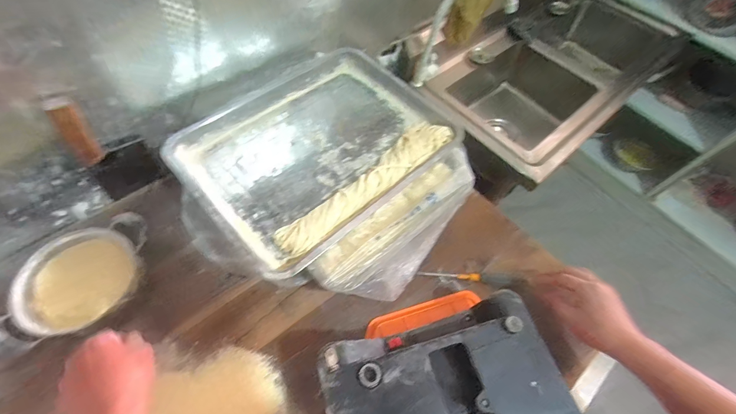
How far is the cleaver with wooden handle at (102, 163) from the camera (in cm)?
54.8
